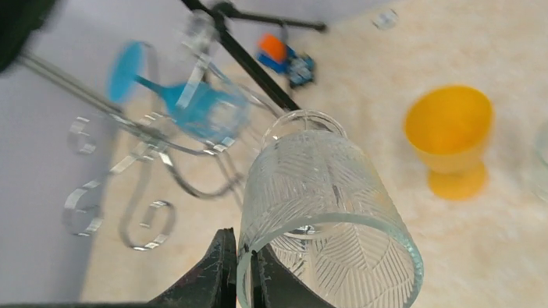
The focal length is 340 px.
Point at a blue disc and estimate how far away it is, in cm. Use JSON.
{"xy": [129, 61], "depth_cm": 37.9}
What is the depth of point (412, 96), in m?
0.55
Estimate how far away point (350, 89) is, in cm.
62.1
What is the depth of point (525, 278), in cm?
40.1
